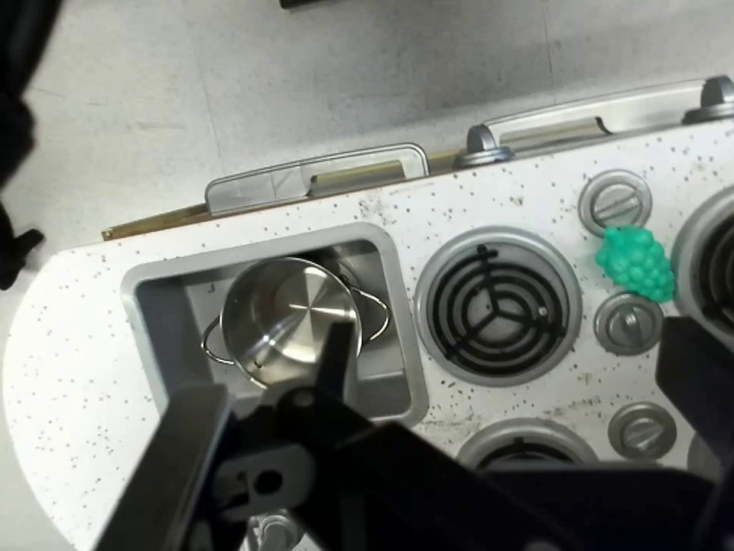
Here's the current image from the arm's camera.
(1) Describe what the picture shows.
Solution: A robot gripper is above a speckled white toy kitchen counter with a metal pot in a grey sink, several burners and knobs, and a bumpy green object.
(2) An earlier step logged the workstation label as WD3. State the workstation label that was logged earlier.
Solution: The workstation label logged earlier was WD3.
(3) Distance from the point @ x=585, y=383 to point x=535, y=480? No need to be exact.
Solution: 392 mm
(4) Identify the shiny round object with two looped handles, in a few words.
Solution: A metal pot
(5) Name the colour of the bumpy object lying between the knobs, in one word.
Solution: Green
